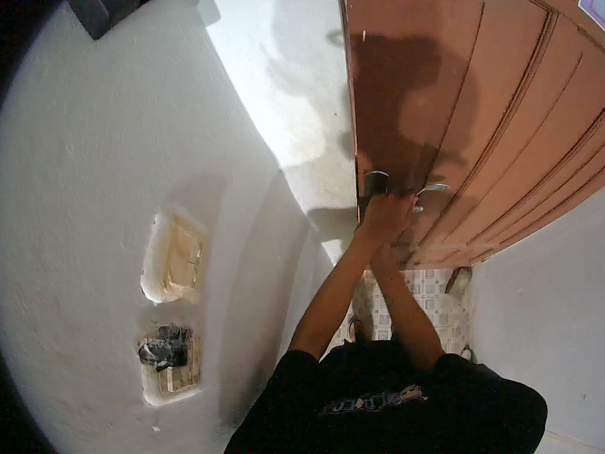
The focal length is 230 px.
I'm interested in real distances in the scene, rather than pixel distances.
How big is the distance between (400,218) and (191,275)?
0.388m

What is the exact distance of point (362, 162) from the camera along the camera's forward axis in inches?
17.04

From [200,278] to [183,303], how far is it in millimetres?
33

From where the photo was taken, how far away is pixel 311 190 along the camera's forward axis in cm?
48.9

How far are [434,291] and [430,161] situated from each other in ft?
3.749

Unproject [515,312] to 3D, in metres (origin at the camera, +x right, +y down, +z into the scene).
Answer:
(0.946, 0.397, 0.658)

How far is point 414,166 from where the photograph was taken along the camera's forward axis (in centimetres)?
42.3

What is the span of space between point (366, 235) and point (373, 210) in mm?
57

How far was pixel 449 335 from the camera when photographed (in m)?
1.103

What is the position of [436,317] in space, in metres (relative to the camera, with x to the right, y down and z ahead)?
(0.818, 0.569, 1.191)

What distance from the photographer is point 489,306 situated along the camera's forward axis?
866mm

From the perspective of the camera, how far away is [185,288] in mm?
183

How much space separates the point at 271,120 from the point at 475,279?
137.9 cm

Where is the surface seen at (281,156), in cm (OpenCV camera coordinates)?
(-3.9, -12.3, 39.3)

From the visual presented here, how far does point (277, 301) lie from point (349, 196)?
26.5 cm

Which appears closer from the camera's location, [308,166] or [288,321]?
[308,166]

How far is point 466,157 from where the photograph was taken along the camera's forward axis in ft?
1.204

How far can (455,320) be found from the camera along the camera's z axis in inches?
44.23

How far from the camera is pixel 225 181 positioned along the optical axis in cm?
25.9

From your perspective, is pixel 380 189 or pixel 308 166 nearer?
pixel 308 166
